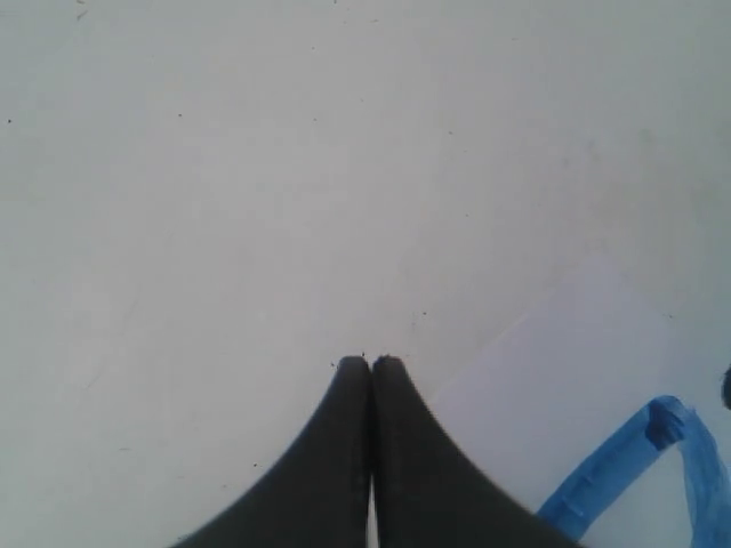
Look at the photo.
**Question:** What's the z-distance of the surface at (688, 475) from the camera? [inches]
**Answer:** approx. 12.5 inches

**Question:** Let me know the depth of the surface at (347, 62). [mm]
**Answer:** approx. 383 millimetres

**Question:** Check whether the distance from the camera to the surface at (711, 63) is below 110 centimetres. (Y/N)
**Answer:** Y

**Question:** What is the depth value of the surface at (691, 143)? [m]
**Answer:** approx. 0.428 metres

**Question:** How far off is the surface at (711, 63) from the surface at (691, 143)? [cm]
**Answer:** approx. 9.7 centimetres

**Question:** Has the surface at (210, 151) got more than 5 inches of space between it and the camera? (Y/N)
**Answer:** Y

